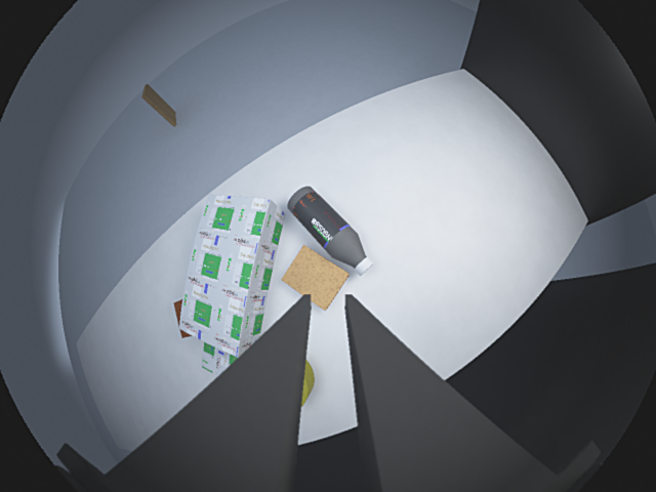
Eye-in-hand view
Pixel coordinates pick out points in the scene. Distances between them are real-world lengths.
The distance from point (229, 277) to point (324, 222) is 16.7 centimetres.
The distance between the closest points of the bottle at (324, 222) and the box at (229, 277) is 1.4 centimetres.
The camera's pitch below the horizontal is 76 deg.
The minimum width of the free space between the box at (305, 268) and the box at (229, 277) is 2.5 centimetres.
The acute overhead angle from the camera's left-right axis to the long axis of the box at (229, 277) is 79 deg.
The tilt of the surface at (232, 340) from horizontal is 0 deg.
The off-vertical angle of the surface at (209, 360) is 90 deg.
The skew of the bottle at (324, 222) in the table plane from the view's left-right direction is 49 deg.
